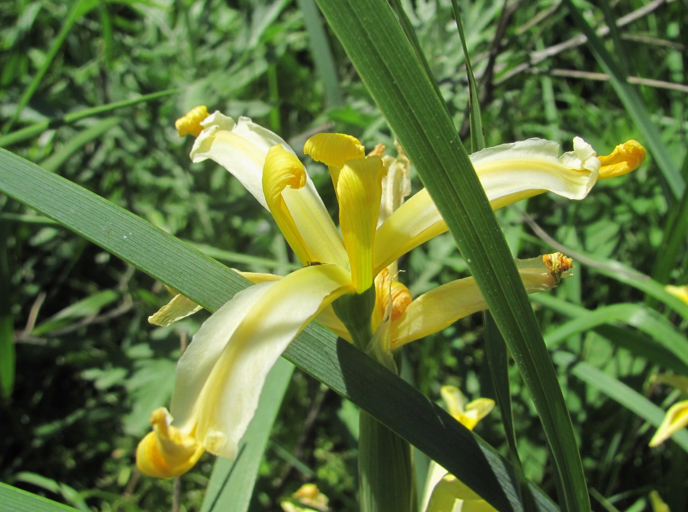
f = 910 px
1. What distance is the curled petal tip at (166, 448) from the camera at? No need to be exact.
The depth of the curled petal tip at (166, 448) is 16 centimeters.
2. depth from camera for the iris petal at (245, 353)
No need to be exact.
Looking through the camera, the iris petal at (245, 353) is about 16 centimeters away.
3. Estimate the camera's range to the surface at (569, 175). No need to be exact.
The depth of the surface at (569, 175) is 19 centimeters.
4. Could you estimate how far the surface at (550, 407) is from the camera? No need to be exact.
The camera's distance to the surface at (550, 407) comes out to 17 centimeters.
5. Estimate the camera's range to the surface at (505, 315). No need to be exact.
The camera sees the surface at (505, 315) at a depth of 16 centimeters.
6. How far does the surface at (446, 429) lie from the point of view of this shot? No need to be exact.
From the lens, the surface at (446, 429) is about 18 centimeters away.
